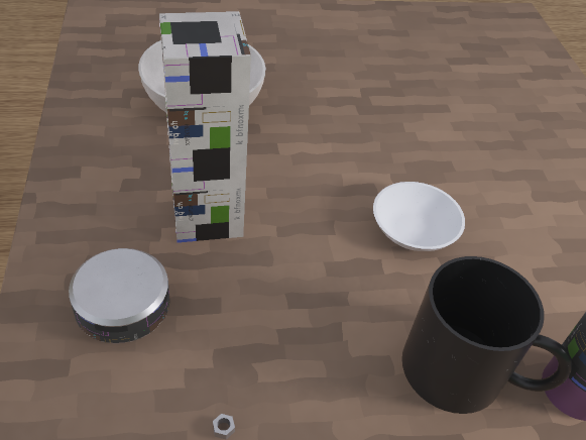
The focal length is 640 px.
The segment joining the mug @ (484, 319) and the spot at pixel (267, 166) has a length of 0.295 m.
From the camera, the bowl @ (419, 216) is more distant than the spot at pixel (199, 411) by 0.167 m.
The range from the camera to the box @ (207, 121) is 0.534 m.
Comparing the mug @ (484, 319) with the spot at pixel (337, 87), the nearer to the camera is the mug @ (484, 319).
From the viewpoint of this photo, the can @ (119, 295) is 0.548 m away.
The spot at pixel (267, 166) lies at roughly 0.728 m from the camera.
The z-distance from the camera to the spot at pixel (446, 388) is 0.517 m.
